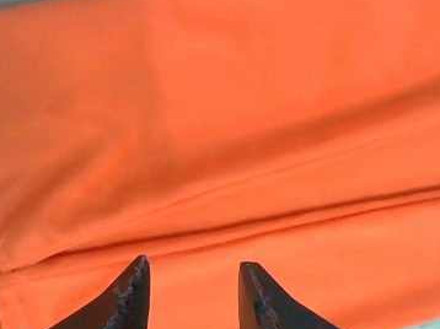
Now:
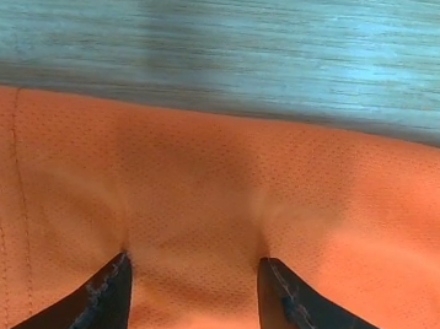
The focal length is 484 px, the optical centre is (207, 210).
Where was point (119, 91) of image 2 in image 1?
out of view
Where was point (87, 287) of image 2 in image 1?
on the gripper
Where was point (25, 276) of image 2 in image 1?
out of view
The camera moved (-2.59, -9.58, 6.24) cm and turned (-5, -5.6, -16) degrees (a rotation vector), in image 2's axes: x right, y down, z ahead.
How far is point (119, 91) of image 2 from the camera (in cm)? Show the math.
In image 1: out of view, so can't triangulate
Estimated depth ≈ 12.5 cm
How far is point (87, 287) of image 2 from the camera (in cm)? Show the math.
In image 1: it moves with the camera, so can't triangulate
Estimated depth ≈ 11.7 cm
